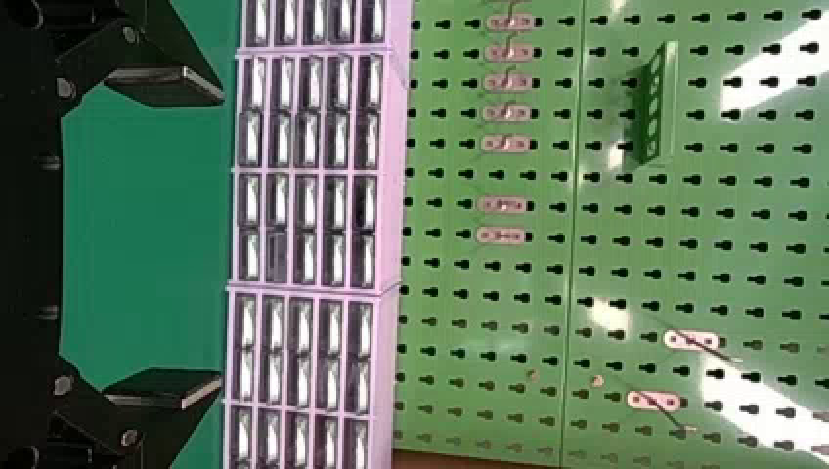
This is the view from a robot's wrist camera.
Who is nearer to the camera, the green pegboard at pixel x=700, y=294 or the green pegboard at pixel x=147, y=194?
The green pegboard at pixel x=147, y=194.

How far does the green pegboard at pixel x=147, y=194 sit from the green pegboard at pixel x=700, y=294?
764 mm.

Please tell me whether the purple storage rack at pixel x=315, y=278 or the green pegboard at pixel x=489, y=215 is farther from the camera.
The green pegboard.

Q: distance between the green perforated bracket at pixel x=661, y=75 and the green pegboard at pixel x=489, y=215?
316 mm.

